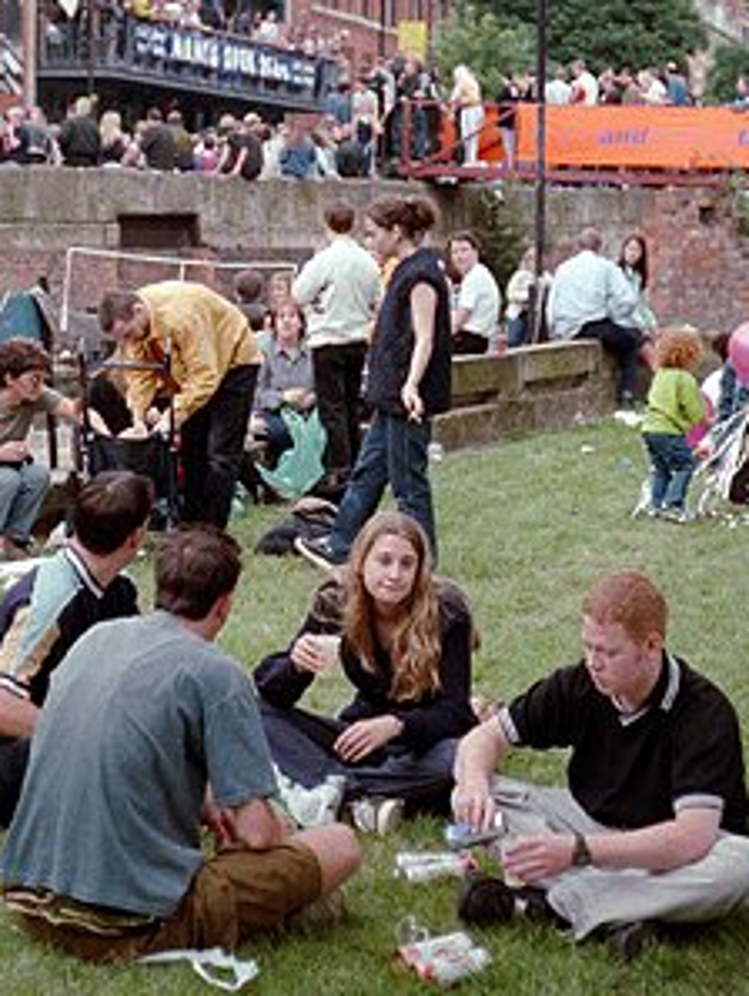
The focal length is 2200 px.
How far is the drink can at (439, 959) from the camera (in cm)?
521.5
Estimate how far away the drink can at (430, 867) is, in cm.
605.9
